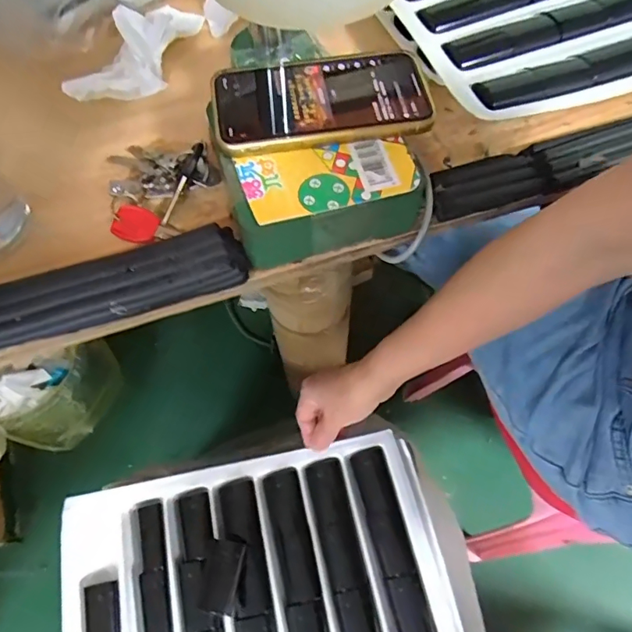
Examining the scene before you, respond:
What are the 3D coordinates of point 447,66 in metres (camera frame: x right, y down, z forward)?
(0.103, -0.196, 0.383)

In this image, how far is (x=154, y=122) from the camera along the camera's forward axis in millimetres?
410

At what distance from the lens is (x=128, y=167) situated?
1.266 feet

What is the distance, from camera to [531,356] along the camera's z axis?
46.0 cm

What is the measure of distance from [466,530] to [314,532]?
579mm

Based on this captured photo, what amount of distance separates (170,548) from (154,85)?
1.364ft

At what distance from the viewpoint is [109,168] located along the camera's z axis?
1.276ft

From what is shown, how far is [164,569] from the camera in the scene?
448mm

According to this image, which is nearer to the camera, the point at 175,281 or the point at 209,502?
the point at 175,281

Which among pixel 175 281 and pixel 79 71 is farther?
pixel 79 71

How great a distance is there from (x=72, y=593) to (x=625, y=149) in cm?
60.5

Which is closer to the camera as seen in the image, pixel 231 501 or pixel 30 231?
pixel 30 231

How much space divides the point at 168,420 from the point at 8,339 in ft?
2.40

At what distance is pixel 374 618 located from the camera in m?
0.44

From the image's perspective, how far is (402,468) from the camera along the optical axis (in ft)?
1.62

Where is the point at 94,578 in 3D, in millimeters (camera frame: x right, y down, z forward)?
(-208, 246, 457)

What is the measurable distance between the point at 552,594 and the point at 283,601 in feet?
2.20

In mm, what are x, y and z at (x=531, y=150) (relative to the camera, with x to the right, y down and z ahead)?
(165, -127, 373)

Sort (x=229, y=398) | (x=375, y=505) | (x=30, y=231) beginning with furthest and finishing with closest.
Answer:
(x=229, y=398), (x=375, y=505), (x=30, y=231)

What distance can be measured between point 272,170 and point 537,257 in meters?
0.18

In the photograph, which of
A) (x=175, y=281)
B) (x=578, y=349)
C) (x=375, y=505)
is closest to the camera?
(x=175, y=281)

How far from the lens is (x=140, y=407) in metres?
1.00

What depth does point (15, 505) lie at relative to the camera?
0.94 metres
